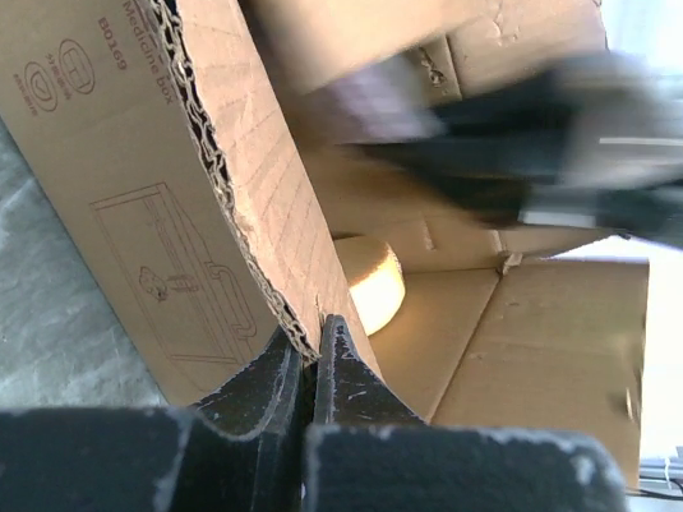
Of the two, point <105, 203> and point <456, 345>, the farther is point <456, 345>.
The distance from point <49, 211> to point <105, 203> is 7 centimeters.
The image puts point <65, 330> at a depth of 29 centimeters.
